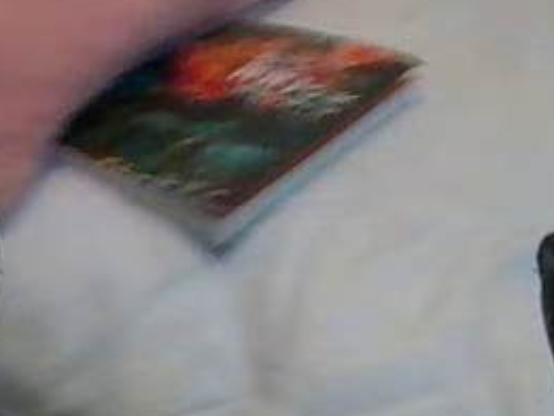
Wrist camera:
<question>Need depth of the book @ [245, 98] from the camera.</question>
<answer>490 millimetres.</answer>
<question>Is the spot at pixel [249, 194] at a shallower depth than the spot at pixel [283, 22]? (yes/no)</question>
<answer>Yes.</answer>
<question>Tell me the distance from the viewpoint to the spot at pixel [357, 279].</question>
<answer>400 millimetres.</answer>
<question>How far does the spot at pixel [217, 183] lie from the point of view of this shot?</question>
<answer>420 millimetres.</answer>
